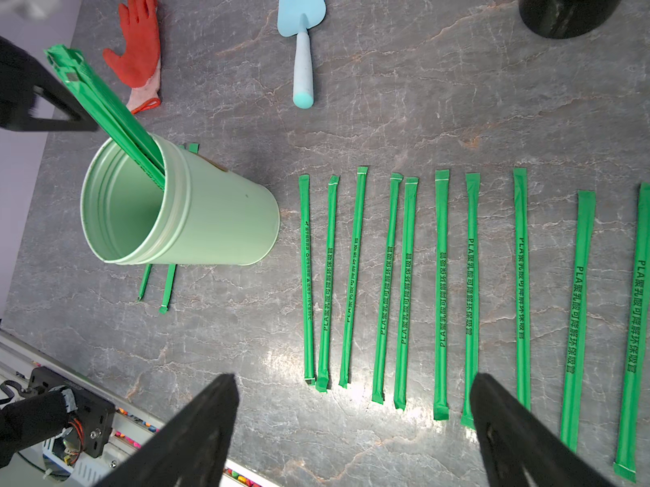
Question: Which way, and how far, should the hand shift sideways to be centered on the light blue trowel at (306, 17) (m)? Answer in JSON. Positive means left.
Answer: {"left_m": 0.064}

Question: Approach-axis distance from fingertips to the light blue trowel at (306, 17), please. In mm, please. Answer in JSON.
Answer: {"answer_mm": 391}

